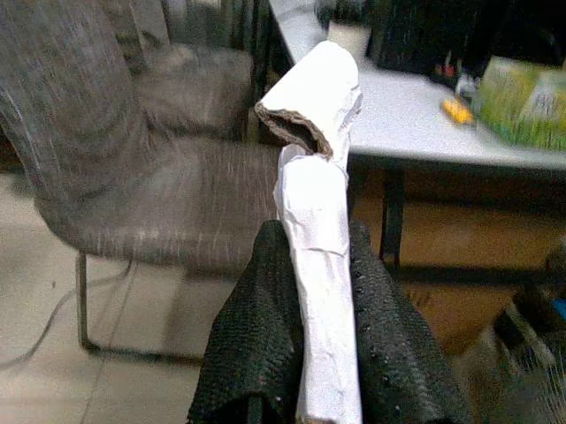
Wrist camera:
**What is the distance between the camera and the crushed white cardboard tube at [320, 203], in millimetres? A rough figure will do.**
70

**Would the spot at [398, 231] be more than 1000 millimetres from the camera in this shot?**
No.

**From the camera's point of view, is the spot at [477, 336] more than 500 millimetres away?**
Yes.

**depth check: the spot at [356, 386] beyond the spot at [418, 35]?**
No.

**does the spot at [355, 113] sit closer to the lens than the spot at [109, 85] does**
Yes.

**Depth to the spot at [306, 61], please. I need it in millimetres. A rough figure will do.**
89

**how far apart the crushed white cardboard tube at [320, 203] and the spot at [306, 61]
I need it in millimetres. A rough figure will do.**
40

